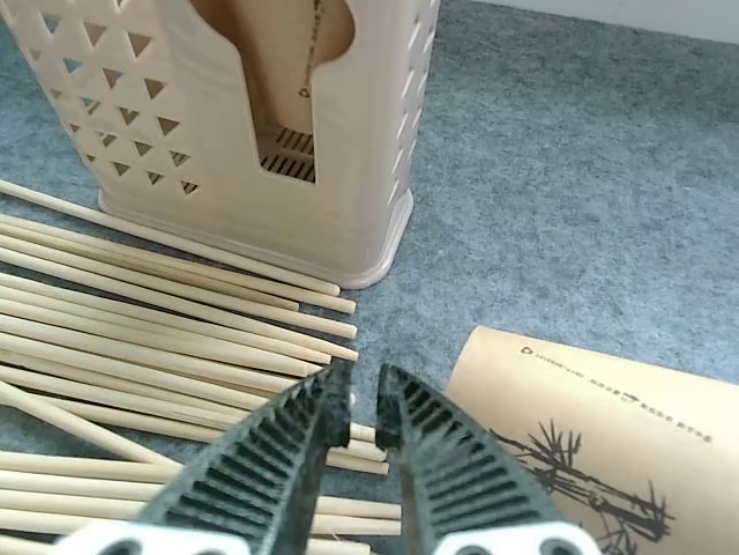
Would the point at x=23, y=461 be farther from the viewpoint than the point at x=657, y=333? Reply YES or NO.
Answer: NO
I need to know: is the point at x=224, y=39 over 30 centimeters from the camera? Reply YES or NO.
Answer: NO
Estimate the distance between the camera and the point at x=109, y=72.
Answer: It's roughly 17.2 centimeters from the lens.
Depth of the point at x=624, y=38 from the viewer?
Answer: Approximately 37.3 centimeters.
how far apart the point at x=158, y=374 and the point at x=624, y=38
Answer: Just about 37.4 centimeters.
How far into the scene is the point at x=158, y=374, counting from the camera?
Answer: The camera is 19.1 centimeters from the point at x=158, y=374.
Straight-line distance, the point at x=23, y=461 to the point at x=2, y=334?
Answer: 5.4 centimeters or so.
